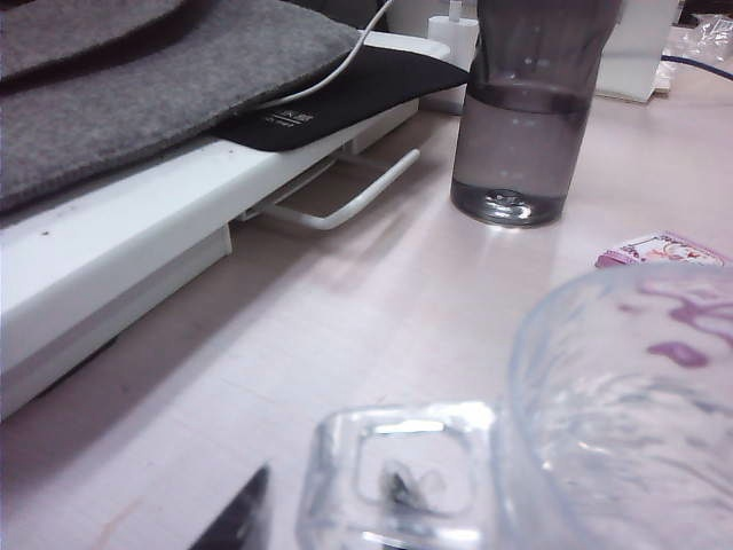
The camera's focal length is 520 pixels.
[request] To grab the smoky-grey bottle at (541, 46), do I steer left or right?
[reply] right
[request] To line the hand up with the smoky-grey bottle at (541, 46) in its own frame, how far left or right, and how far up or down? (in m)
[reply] right: 0.088 m, up: 0.054 m
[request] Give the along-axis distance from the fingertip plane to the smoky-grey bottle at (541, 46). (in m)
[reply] around 0.214 m
